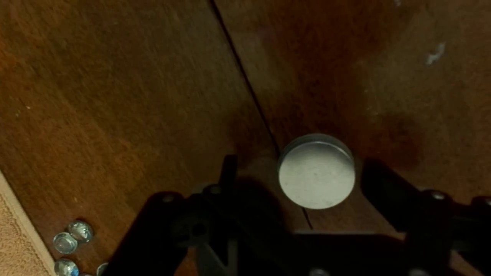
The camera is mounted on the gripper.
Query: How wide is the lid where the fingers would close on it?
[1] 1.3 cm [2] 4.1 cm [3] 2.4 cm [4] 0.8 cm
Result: 2
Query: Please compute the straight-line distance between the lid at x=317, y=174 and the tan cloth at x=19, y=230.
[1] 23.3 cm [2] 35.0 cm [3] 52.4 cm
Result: 1
